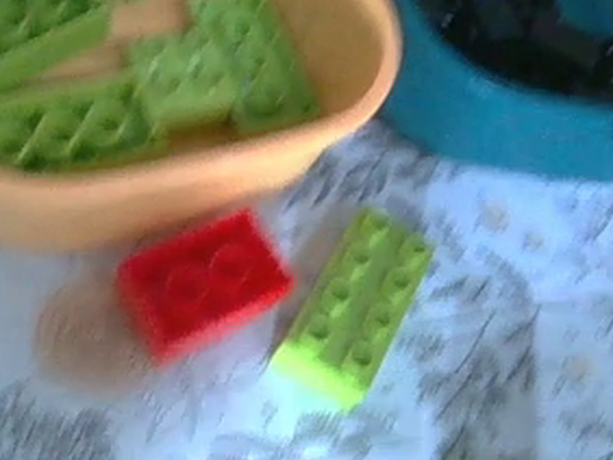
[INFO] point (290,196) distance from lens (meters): 0.319
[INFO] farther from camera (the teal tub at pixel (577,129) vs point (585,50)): point (585,50)
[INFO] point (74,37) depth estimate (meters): 0.299
